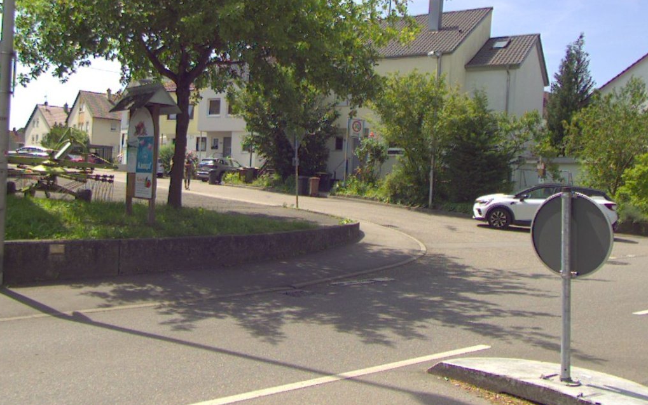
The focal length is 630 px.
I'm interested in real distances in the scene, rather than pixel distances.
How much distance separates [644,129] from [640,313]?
20122 mm

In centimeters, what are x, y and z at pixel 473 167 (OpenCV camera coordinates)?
(565, -130, 2516)

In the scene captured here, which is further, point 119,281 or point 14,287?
point 119,281

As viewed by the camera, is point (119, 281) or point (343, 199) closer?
point (119, 281)

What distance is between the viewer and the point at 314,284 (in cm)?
964

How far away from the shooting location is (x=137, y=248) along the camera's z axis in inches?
361

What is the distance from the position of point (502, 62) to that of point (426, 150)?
9294 millimetres

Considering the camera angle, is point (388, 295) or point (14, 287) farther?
point (388, 295)

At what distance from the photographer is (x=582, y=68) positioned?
4204 centimetres

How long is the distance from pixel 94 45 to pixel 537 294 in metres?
7.50

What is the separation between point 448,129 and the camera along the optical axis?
2578cm

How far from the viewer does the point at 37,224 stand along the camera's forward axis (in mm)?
8988

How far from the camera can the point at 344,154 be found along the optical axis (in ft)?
120

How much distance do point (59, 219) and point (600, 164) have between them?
78.3 ft

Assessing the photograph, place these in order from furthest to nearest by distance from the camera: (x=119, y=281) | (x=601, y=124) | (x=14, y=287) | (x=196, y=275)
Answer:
(x=601, y=124), (x=196, y=275), (x=119, y=281), (x=14, y=287)

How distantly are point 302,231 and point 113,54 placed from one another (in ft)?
21.5

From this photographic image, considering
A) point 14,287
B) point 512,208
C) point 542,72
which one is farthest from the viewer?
point 542,72

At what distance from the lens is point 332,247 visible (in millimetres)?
13095

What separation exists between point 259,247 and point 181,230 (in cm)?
168

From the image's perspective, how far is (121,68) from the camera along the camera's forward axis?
13.8 metres

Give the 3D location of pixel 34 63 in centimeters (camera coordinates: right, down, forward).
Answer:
(-537, -247, 1099)

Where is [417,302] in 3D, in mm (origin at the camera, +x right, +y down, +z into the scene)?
(1172, 1241, 8326)

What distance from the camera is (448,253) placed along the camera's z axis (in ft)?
44.8
